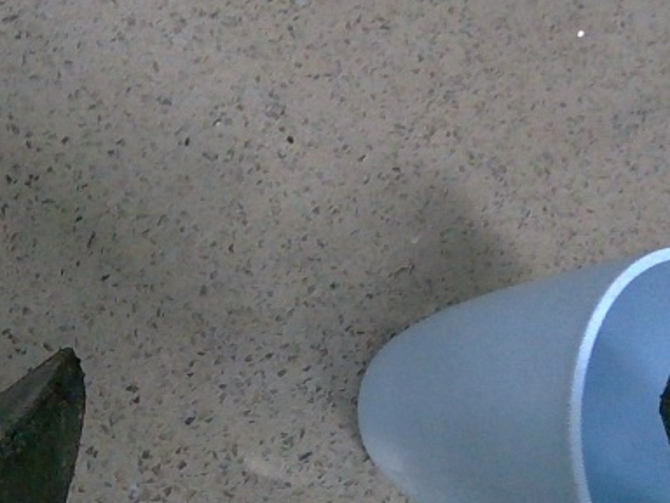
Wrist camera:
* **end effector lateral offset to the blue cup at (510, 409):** right: 3.1 cm
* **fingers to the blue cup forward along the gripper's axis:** 2.7 cm
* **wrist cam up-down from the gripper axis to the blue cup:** down: 3.1 cm
